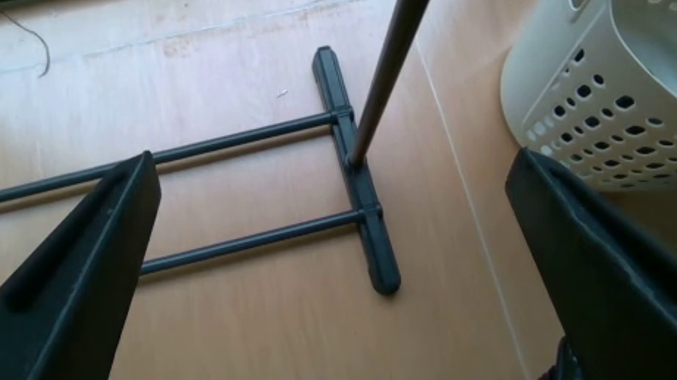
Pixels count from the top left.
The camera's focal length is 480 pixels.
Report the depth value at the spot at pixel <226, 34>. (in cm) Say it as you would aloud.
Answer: eighty-one centimetres
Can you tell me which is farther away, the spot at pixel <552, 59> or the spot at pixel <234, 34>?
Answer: the spot at pixel <234, 34>
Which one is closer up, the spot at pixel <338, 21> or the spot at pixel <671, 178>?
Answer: the spot at pixel <671, 178>
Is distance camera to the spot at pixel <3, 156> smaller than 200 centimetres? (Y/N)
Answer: Y
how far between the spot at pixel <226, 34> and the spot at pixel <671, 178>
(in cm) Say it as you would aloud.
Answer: sixty-nine centimetres
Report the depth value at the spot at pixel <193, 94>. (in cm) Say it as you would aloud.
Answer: seventy-eight centimetres
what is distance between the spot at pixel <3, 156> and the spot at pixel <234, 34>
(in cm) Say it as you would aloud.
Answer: forty-three centimetres
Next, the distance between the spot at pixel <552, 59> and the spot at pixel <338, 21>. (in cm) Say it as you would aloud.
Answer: thirty-eight centimetres
